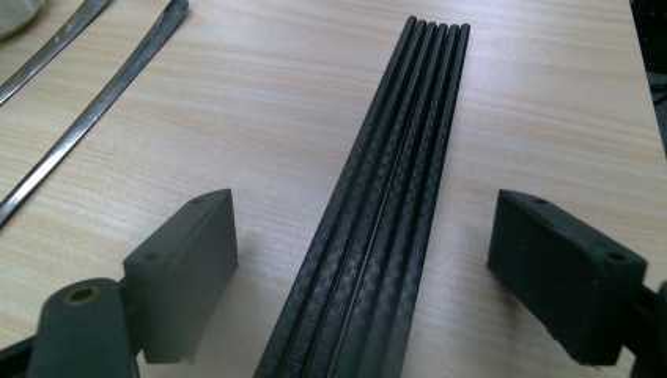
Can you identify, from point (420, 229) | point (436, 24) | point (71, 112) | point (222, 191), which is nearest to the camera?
point (222, 191)

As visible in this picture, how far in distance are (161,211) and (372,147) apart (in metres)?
0.074

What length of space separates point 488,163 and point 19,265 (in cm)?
15.4

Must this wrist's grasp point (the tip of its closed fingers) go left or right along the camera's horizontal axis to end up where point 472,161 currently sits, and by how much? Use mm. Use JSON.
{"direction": "right", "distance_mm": 41}

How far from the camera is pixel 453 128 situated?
12.8 cm

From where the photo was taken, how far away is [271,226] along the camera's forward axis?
10.9cm

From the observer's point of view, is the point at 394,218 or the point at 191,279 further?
the point at 394,218

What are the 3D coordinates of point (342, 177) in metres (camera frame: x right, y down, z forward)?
(0.003, -0.004, 0.116)

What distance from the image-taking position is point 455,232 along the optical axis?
108 mm

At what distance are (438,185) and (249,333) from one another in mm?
74

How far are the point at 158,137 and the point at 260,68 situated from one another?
5.0 centimetres

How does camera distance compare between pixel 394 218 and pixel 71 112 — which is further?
pixel 71 112

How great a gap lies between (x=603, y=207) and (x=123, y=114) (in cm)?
17.5

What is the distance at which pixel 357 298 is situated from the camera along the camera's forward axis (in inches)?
3.78

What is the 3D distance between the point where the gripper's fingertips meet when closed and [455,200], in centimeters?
3.2

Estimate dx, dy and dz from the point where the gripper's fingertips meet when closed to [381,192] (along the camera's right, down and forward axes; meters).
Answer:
(0.007, -0.005, 0.000)

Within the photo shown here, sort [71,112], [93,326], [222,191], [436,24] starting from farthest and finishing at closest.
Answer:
1. [436,24]
2. [71,112]
3. [222,191]
4. [93,326]

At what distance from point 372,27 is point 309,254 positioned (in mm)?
111

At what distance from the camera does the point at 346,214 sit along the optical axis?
4.28 inches

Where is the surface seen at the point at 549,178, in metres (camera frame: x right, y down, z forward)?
(0.075, -0.003, 0.117)

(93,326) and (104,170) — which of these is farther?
(104,170)

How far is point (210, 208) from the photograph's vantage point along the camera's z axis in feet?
0.253

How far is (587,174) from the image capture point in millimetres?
118

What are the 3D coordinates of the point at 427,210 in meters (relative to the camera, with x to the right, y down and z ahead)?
(0.030, 0.007, 0.109)

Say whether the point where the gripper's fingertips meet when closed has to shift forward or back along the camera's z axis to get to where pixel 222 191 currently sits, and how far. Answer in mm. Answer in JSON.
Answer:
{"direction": "back", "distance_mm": 27}

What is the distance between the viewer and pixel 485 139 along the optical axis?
125 millimetres

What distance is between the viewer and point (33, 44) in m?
0.152
